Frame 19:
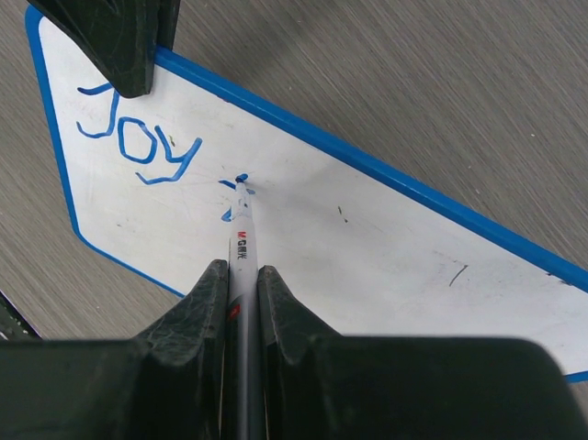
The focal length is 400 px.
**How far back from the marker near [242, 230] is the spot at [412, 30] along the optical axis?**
191 millimetres

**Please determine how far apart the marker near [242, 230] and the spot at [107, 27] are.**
85 millimetres

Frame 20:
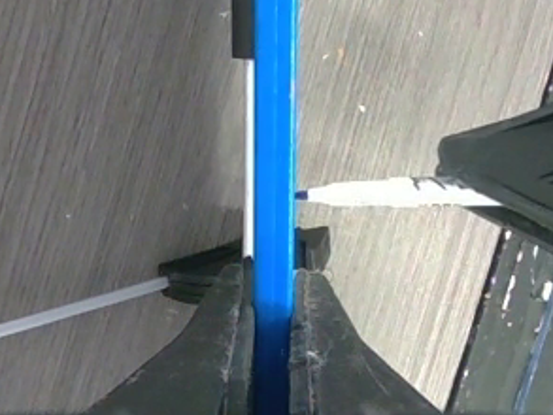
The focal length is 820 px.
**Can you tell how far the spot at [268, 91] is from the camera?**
108 millimetres

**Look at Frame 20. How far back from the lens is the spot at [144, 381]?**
93 millimetres

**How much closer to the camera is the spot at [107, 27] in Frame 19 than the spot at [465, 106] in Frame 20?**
287 millimetres

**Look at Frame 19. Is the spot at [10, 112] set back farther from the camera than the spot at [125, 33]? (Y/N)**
Y

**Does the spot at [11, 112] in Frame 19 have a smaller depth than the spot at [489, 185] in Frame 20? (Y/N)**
N

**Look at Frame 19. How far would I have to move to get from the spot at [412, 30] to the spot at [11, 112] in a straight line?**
340 millimetres

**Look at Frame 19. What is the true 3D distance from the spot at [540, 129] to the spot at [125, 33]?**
342 millimetres

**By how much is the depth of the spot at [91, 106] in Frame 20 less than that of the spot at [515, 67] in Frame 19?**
51 millimetres

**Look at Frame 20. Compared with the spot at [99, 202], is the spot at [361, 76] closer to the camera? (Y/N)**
N

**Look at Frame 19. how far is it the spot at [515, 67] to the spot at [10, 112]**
422 millimetres

